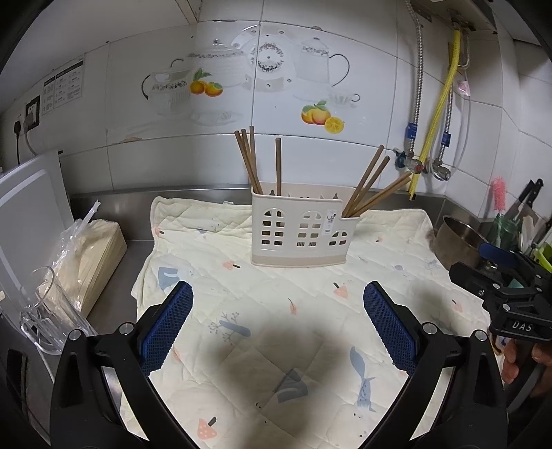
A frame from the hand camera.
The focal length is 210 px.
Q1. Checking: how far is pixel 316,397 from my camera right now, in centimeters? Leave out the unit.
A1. 18.5

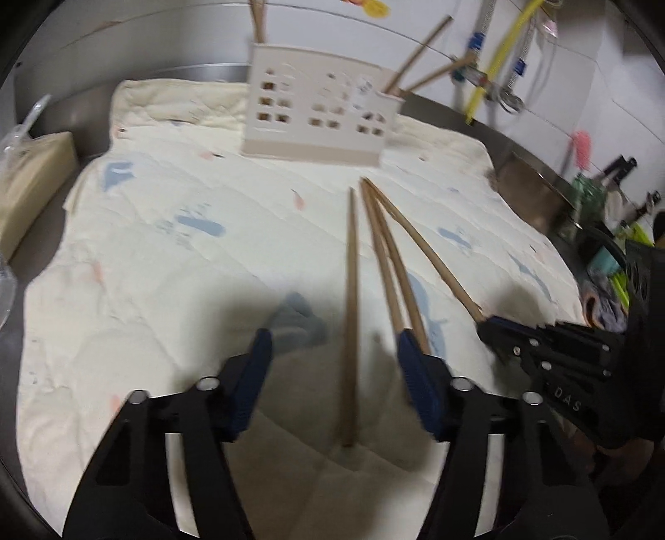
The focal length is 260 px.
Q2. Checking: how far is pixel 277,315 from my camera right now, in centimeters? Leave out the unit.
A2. 14.8

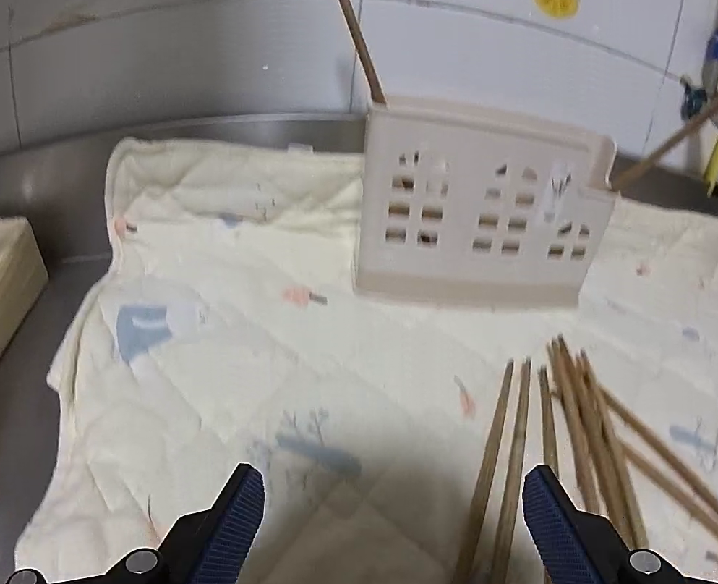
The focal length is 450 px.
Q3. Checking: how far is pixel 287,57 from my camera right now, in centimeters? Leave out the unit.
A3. 34.2

